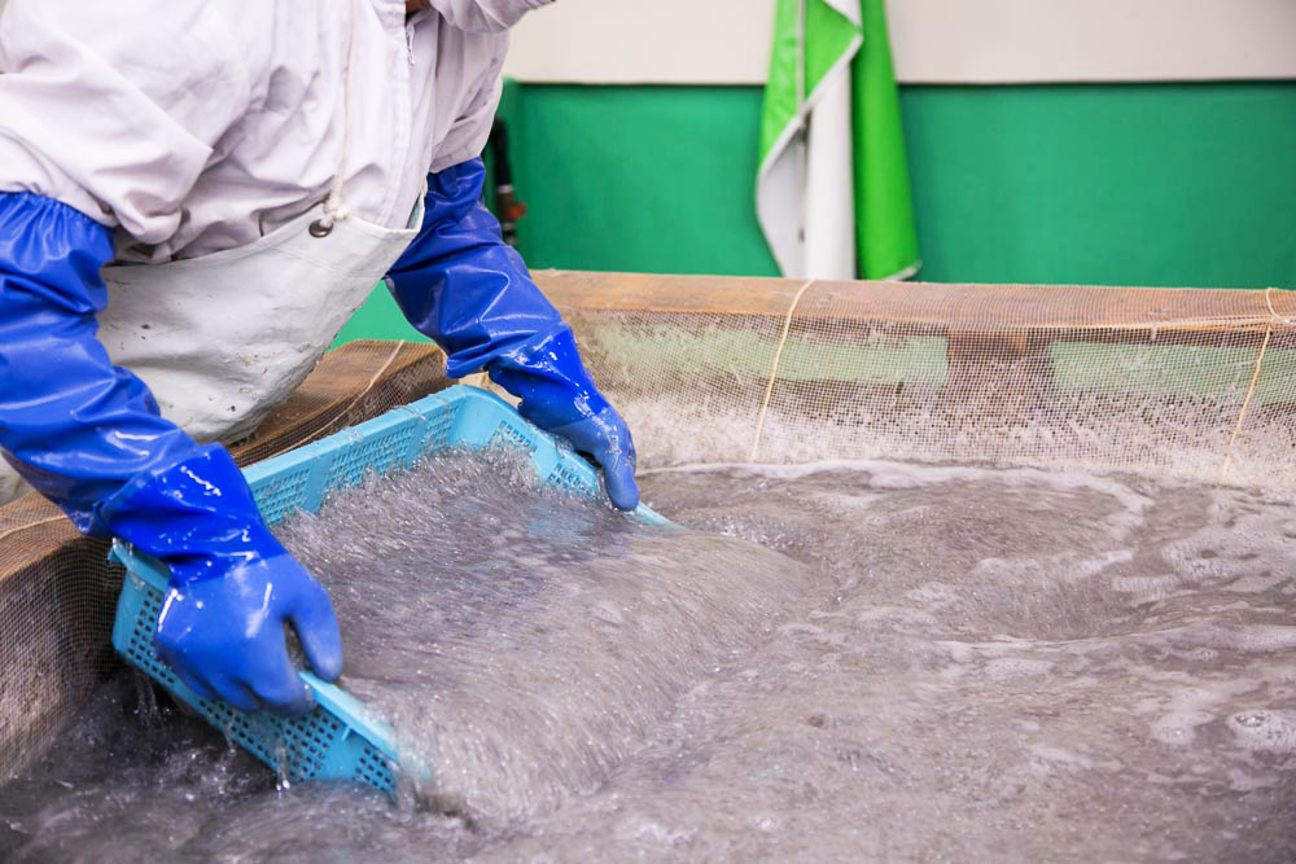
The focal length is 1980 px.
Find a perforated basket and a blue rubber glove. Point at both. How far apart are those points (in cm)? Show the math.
Perforated basket: pixel (306, 488), depth: about 209.7 cm
Blue rubber glove: pixel (504, 325), depth: about 231.8 cm
Offset across the image: about 26.8 cm
Depth offset = 231.8 - 209.7 = 22.1 cm
Distance = sqrt(offset across the image^2 + depth offset^2) = sqrt(26.8^2 + 22.1^2) = 34.7 cm
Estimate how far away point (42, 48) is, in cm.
179.0
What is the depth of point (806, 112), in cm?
328.2
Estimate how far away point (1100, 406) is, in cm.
257.8
